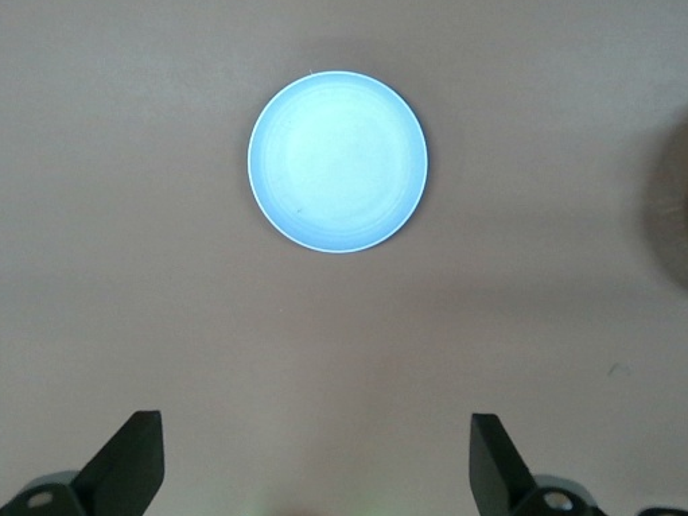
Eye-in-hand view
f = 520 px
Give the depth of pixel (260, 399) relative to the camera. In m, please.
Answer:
The depth is 0.669 m.
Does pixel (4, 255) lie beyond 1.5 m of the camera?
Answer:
No
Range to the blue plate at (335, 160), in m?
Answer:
0.589 m or so.
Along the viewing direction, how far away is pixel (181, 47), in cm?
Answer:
About 57.4 cm.
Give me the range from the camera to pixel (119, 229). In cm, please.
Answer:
62.6 cm or so.
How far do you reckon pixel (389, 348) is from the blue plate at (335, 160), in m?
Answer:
Looks like 0.236 m.
